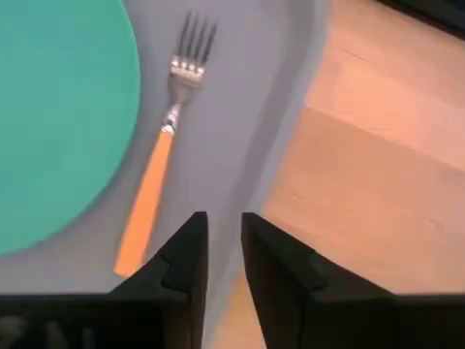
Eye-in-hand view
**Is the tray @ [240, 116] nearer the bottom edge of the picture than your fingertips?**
no

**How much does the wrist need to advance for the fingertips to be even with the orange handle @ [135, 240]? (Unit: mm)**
107

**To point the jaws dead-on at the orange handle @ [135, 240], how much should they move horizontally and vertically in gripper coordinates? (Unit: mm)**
58 to the left; 73 down

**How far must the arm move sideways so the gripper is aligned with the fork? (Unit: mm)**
20 to the left

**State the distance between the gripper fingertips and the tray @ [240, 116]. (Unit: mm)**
153

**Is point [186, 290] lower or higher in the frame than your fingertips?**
lower

